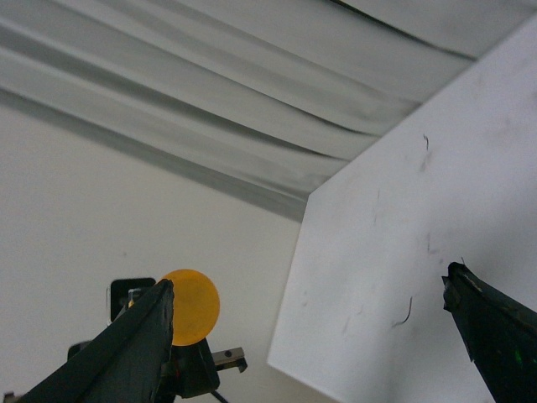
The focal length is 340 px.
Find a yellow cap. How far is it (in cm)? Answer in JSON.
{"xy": [196, 301], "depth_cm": 17.3}
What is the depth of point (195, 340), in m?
0.17
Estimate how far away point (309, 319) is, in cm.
70.4
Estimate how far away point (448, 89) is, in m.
0.51
